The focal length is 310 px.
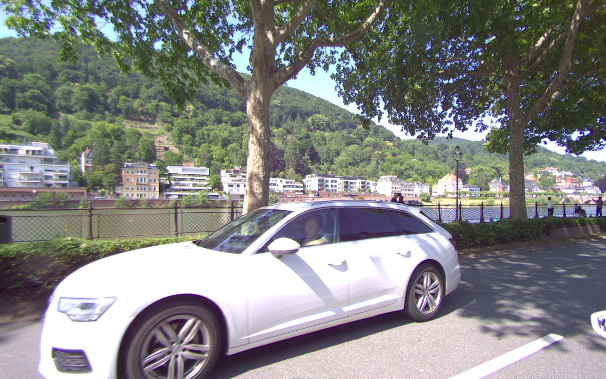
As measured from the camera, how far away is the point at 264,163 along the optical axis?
8.22 meters

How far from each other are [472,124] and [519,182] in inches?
373

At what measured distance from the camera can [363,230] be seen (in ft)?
12.7

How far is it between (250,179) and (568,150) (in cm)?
3952

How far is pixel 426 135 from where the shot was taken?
20612mm

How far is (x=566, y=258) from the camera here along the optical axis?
25.8 ft

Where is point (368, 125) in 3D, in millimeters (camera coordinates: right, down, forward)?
(4151, -4170, 20507)

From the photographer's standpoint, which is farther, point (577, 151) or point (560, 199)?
point (577, 151)

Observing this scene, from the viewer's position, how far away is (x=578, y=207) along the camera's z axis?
27.1m

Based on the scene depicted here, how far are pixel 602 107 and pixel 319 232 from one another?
110 ft

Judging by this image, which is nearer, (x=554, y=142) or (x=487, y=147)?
(x=487, y=147)

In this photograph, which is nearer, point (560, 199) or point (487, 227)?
point (487, 227)

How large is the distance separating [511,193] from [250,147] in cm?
1361

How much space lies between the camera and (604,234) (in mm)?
13411

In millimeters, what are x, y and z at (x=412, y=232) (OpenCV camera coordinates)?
(1349, 489, 3914)

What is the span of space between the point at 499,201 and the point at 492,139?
7956mm

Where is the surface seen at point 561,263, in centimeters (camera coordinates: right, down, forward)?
(593, 160, 721)

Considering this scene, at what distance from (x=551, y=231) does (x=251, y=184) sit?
1205 centimetres

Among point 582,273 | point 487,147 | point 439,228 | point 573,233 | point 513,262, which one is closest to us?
point 439,228

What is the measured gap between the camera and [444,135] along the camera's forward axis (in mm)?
21188

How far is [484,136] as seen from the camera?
1094 inches

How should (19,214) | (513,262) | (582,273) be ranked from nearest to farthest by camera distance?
1. (582,273)
2. (513,262)
3. (19,214)

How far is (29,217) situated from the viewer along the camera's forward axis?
9012mm
